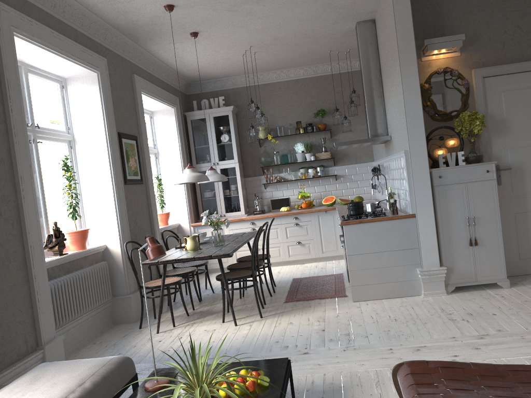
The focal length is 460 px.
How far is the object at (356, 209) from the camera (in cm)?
502.0
